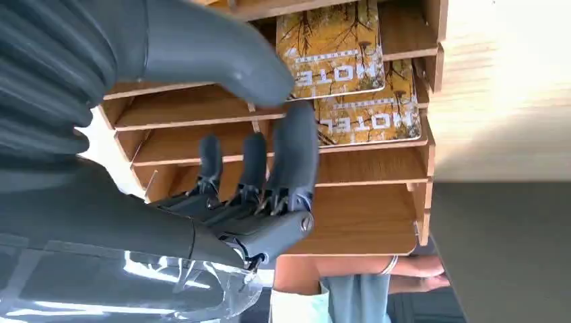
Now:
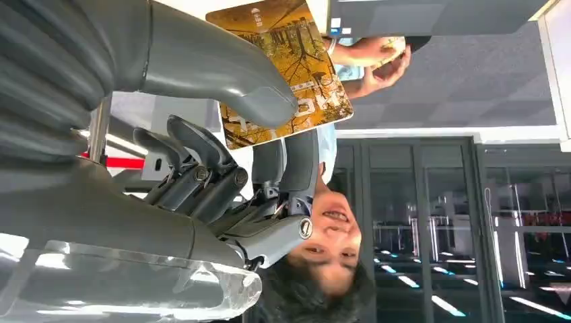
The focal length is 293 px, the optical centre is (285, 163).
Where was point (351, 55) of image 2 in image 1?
[412, 268]
